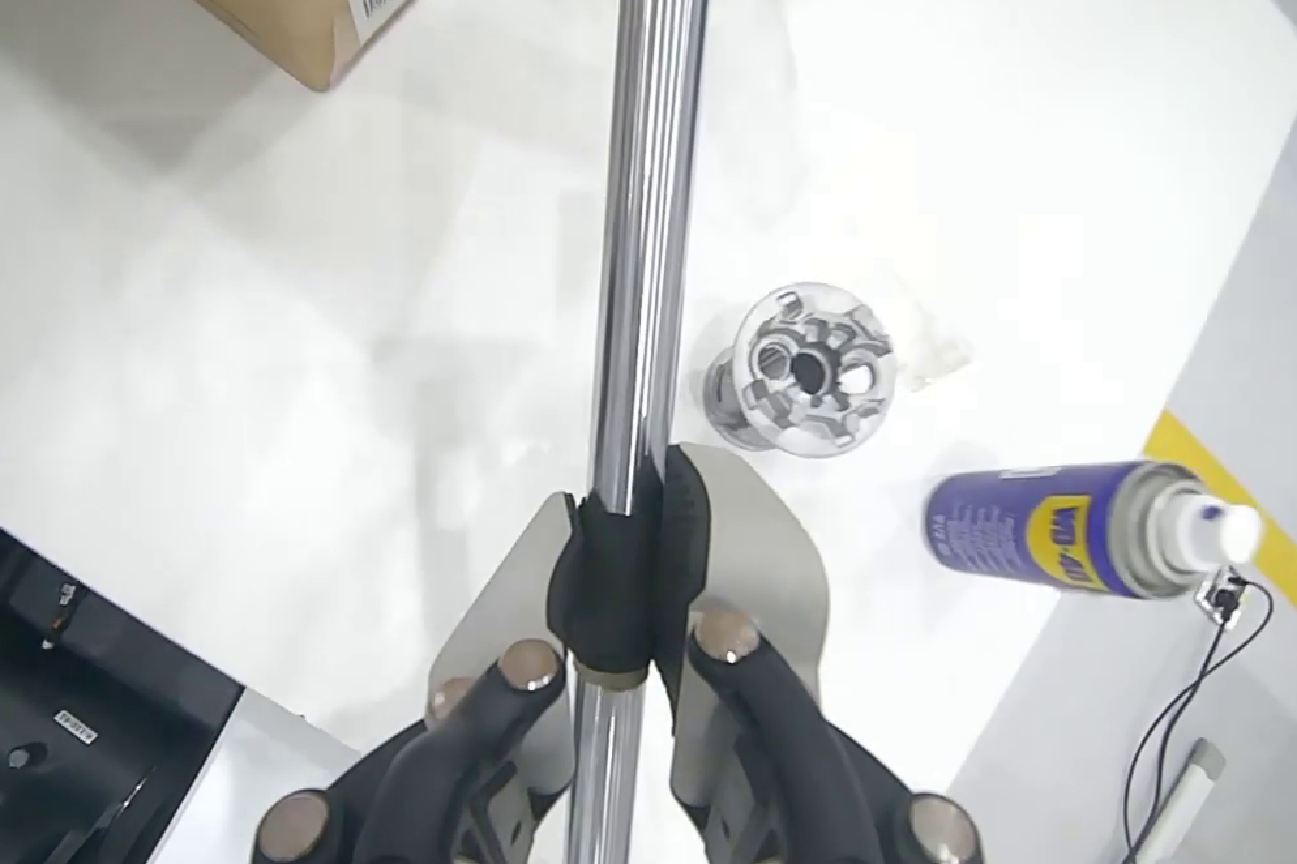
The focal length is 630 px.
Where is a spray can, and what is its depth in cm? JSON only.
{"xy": [1142, 530], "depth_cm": 18.5}
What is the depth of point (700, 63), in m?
0.112
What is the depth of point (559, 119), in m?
0.248
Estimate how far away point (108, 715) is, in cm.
52.6
